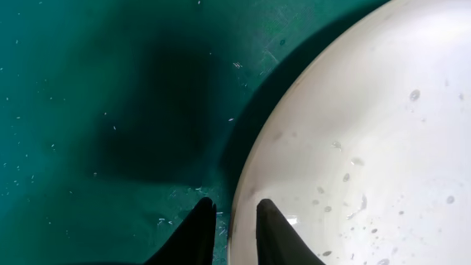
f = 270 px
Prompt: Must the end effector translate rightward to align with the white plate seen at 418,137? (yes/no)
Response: Yes.

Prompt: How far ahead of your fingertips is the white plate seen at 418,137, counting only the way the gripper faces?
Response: 2.6cm more.

